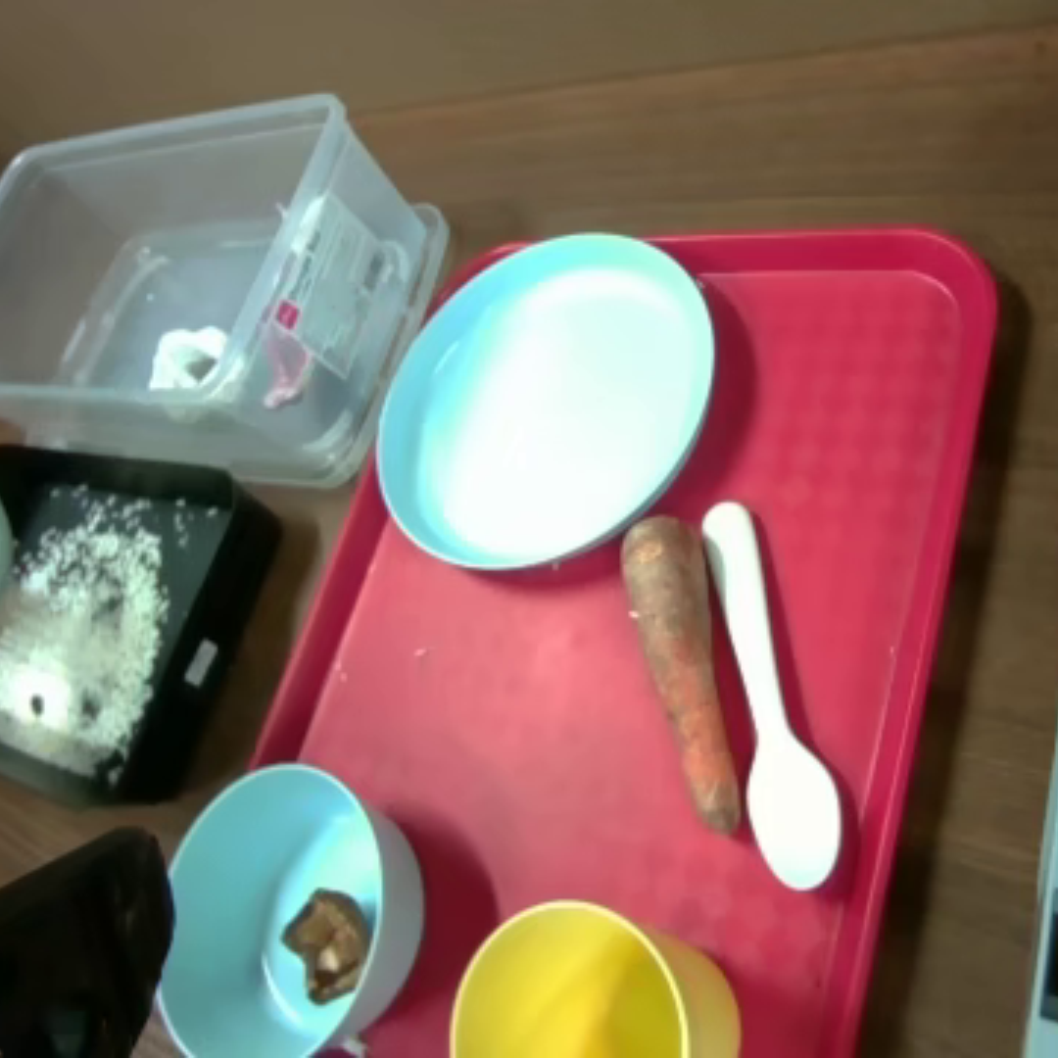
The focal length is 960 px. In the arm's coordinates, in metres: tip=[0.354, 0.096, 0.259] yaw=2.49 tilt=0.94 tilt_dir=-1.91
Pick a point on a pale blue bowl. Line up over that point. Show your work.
Pale blue bowl: pixel (289, 839)
Where the gripper would land: (937, 951)
Error right in the image ≈ -0.272 m
Error up in the image ≈ 0.047 m
Image right, in the arm's axes = (cos(yaw), sin(yaw)) = (cos(2.49), sin(2.49)) = (-0.795, 0.606)
Image up, in the arm's axes = (-sin(yaw), cos(yaw)) = (-0.606, -0.795)
Move = error right × image right + error up × image up = -0.272 × (-0.795, 0.606) + 0.047 × (-0.606, -0.795) = (0.188, -0.202) m
Goal = tip + move = (0.354, 0.096) + (0.188, -0.202) = (0.542, -0.106) m
Length of the move = √(0.188² + (-0.202)²) = 0.276 m
Already lined up (within 0.02 m)? 0.276 ≥ 0.02, so no
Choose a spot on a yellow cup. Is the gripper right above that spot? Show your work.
Yellow cup: pixel (583, 985)
Where the gripper would land: (937, 951)
Error right in the image ≈ -0.112 m
Error up in the image ≈ -0.011 m
Image right, in the arm's axes = (cos(yaw), sin(yaw)) = (cos(2.49), sin(2.49)) = (-0.795, 0.606)
Image up, in the arm's axes = (-sin(yaw), cos(yaw)) = (-0.606, -0.795)
Move = error right × image right + error up × image up = -0.112 × (-0.795, 0.606) + (-0.011) × (-0.606, -0.795) = (0.096, -0.059) m
Goal = tip + move = (0.354, 0.096) + (0.096, -0.059) = (0.450, 0.037) m
Length of the move = √(0.096² + (-0.059)²) = 0.113 m
Lined up (within 0.02 m)? 0.113 ≥ 0.02, so no
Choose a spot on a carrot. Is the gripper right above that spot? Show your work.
Carrot: pixel (662, 556)
Where the gripper would land: (937, 951)
Error right in the image ≈ -0.085 m
Error up in the image ≈ 0.146 m
Image right, in the arm's axes = (cos(yaw), sin(yaw)) = (cos(2.49), sin(2.49)) = (-0.795, 0.606)
Image up, in the arm's axes = (-sin(yaw), cos(yaw)) = (-0.606, -0.795)
Move = error right × image right + error up × image up = -0.085 × (-0.795, 0.606) + 0.146 × (-0.606, -0.795) = (-0.021, -0.168) m
Goal = tip + move = (0.354, 0.096) + (-0.021, -0.168) = (0.333, -0.072) m
Length of the move = √((-0.021)² + (-0.168)²) = 0.169 m
Lined up (within 0.02 m)? 0.169 ≥ 0.02, so no
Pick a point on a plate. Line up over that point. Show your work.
Plate: pixel (551, 392)
Where the gripper would land: (937, 951)
Error right in the image ≈ -0.155 m
Error up in the image ≈ 0.261 m
Image right, in the arm's axes = (cos(yaw), sin(yaw)) = (cos(2.49), sin(2.49)) = (-0.795, 0.606)
Image up, in the arm's axes = (-sin(yaw), cos(yaw)) = (-0.606, -0.795)
Move = error right × image right + error up × image up = -0.155 × (-0.795, 0.606) + 0.261 × (-0.606, -0.795) = (-0.035, -0.301) m
Goal = tip + move = (0.354, 0.096) + (-0.035, -0.301) = (0.319, -0.205) m
Length of the move = √((-0.035)² + (-0.301)²) = 0.303 m
Already lined up (within 0.02 m)? 0.303 ≥ 0.02, so no
